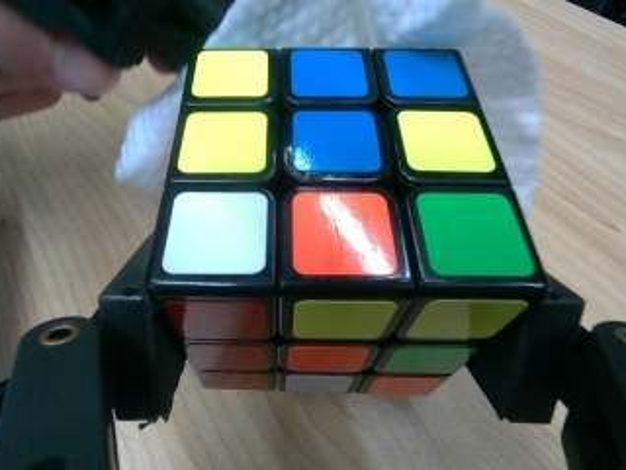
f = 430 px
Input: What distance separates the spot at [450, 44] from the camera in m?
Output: 0.08
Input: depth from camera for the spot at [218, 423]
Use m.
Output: 0.14
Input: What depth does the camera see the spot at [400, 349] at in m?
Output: 0.07
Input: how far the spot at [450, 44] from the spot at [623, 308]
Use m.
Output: 0.15
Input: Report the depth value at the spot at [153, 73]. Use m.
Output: 0.26
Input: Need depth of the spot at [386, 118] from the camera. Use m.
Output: 0.07
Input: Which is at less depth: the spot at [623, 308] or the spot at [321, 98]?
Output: spot at [321, 98]
